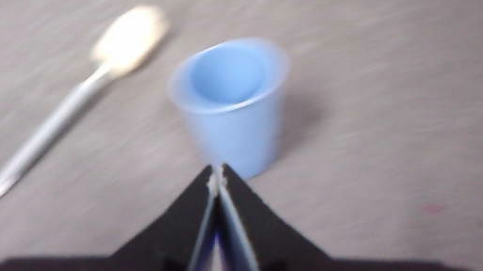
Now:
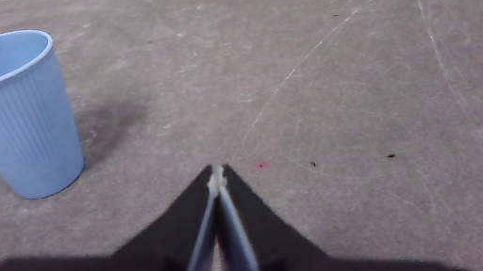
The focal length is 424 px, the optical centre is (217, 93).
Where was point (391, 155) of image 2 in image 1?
out of view
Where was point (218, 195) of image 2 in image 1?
on the gripper
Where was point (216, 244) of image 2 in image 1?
on the gripper
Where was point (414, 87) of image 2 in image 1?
out of view
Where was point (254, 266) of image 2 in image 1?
on the gripper
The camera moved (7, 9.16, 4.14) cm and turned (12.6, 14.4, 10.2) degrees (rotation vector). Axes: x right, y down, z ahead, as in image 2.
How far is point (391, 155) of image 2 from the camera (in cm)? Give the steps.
Same point in image 1: out of view, so can't triangulate
Depth by eye: about 29.1 cm
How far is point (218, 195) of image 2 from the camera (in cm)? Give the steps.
Same point in image 1: it moves with the camera, so can't triangulate
Depth by eye: about 11.1 cm
